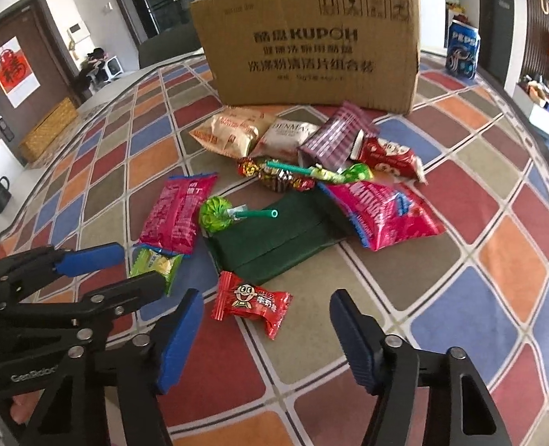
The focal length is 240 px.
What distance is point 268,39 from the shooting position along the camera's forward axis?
0.190 m

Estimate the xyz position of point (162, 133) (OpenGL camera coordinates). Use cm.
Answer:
(-14.9, 12.1, -28.5)

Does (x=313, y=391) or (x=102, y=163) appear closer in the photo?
(x=313, y=391)

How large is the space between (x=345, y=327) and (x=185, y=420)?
4.13 inches

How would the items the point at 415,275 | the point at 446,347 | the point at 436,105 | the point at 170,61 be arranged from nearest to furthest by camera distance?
the point at 446,347 < the point at 415,275 < the point at 436,105 < the point at 170,61

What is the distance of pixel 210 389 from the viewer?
4.23 inches

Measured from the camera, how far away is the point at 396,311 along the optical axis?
119 millimetres

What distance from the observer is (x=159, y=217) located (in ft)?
0.567

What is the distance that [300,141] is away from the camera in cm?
17.6

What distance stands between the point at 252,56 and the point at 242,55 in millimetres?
12

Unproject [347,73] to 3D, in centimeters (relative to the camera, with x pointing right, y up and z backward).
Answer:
(7.5, 15.0, -20.0)

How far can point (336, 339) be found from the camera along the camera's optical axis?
0.384 feet

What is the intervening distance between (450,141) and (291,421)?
10.54 inches

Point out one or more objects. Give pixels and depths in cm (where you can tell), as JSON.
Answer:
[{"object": "red candy", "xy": [251, 304], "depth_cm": 11.7}, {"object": "cardboard box", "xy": [309, 43], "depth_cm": 18.4}, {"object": "dark green pack", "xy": [274, 240], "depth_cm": 14.7}, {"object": "tabletop", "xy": [497, 255]}, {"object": "blue can", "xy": [461, 50]}]

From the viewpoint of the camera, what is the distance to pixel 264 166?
0.173 m

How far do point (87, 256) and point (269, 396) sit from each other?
154 millimetres

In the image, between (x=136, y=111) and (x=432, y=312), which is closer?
(x=432, y=312)

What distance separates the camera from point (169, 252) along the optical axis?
158mm
